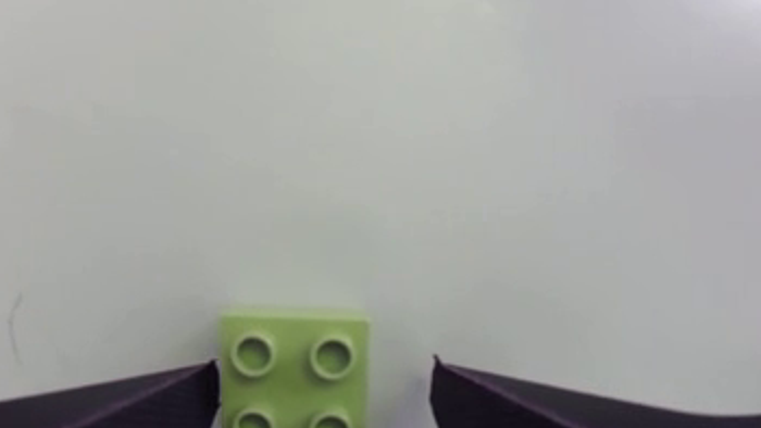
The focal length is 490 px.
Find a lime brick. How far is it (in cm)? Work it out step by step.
Location: (296, 389)
Endpoints: (221, 379), (369, 384)
Size in the image = sqrt((369 - 221)**2 + (384 - 379)**2) = 148 px
True size ~ 3.2 cm
Depth = focal length * true size / size in the image = 490 * 3.2 / 148 = 10.6 cm
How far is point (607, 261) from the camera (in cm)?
11.9
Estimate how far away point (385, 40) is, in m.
0.121
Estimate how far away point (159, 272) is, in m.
0.120
